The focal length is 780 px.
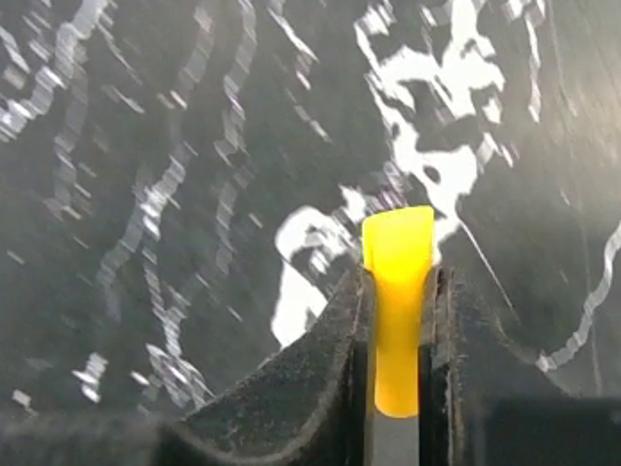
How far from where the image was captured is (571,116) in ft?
0.78

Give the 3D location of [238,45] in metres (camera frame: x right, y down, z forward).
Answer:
(-0.024, -0.066, 0.278)

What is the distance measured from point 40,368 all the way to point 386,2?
185 mm

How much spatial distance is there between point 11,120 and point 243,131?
0.312 feet

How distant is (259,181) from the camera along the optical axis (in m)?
0.28

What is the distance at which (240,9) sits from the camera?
10.95 inches

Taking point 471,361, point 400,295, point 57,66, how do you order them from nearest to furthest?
point 471,361 → point 400,295 → point 57,66

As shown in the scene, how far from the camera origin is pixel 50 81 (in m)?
0.31

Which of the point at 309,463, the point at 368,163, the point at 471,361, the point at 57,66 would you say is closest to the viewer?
the point at 309,463

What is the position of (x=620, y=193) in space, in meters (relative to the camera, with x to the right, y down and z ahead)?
(0.097, -0.012, 0.231)

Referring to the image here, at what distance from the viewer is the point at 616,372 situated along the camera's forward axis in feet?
0.77

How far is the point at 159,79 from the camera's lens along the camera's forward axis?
290mm

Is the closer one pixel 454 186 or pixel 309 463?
pixel 309 463

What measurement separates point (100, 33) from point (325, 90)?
0.09m

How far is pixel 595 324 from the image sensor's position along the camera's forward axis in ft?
0.77

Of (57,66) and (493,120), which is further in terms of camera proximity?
(57,66)

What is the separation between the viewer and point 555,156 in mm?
238

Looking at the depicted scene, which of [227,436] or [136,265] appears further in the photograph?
[136,265]

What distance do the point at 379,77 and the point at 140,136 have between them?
92mm

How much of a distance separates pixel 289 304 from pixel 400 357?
0.13 m

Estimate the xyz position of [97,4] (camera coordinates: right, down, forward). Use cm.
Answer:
(-7.7, -8.4, 29.9)

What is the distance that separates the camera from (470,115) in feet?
0.81

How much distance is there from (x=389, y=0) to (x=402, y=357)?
15.3 cm
